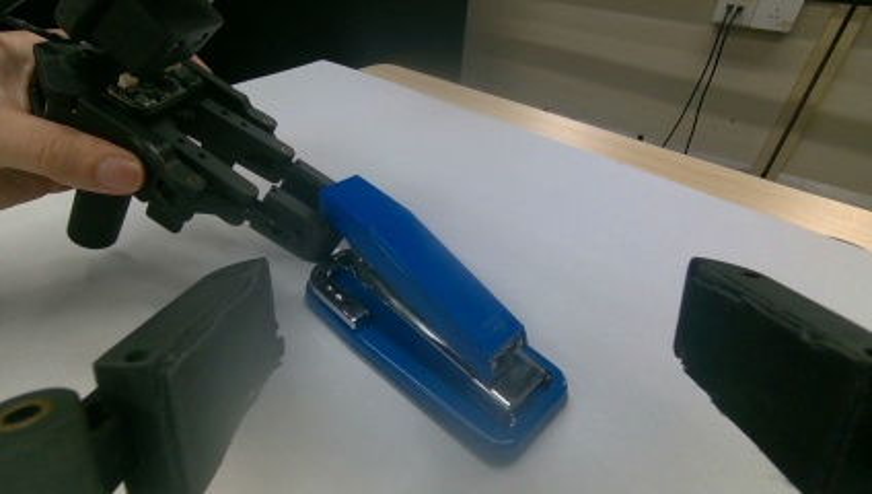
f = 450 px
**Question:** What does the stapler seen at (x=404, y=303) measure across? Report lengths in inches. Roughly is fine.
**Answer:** 2

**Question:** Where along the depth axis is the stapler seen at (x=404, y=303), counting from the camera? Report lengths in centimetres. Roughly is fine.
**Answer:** 19

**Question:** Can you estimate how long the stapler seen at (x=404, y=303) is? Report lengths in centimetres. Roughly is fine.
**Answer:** 12

